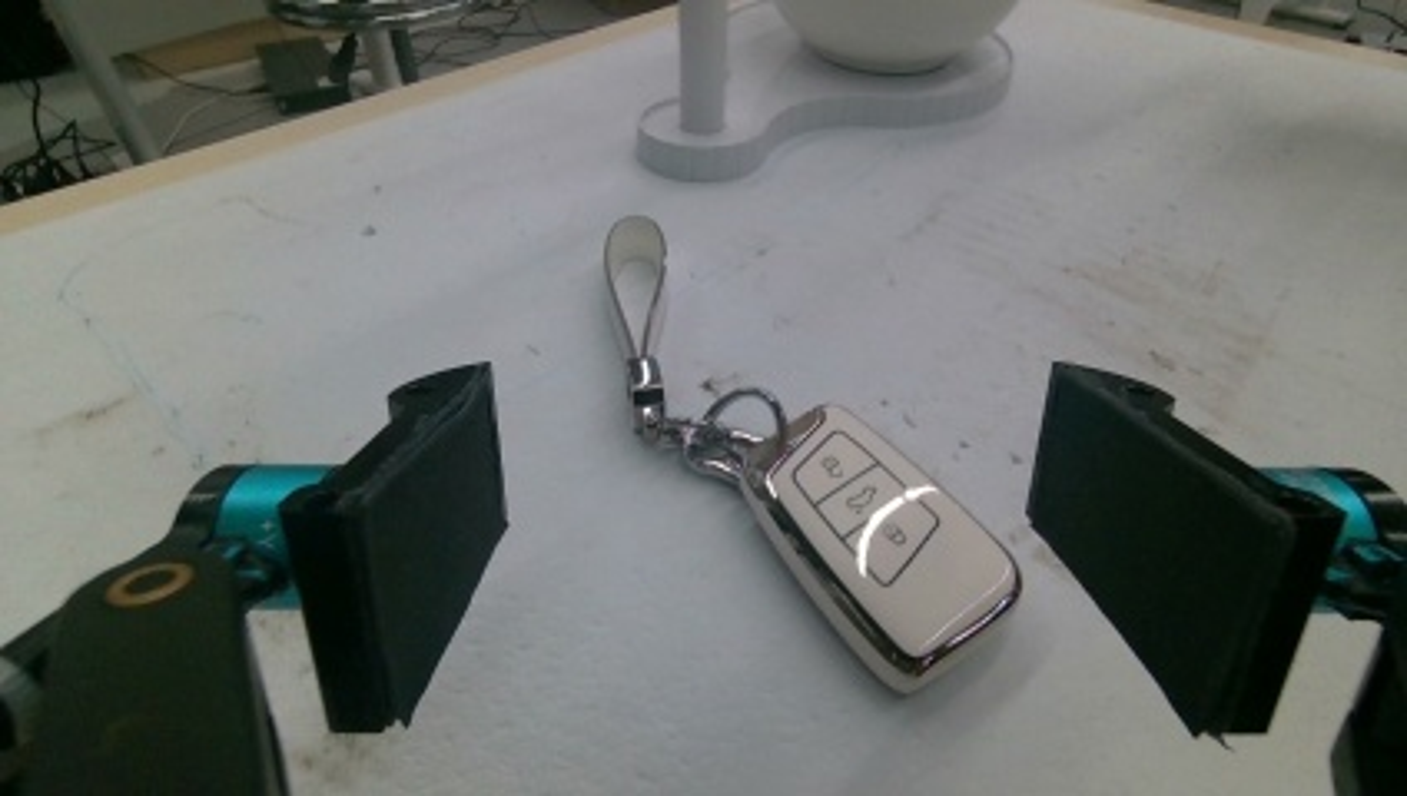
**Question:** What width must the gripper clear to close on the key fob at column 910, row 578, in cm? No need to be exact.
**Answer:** 4

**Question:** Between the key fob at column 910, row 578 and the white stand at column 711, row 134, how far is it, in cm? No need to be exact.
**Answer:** 23

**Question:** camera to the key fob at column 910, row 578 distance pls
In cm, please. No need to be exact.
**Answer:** 15

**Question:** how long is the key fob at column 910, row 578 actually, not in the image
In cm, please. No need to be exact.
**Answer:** 6

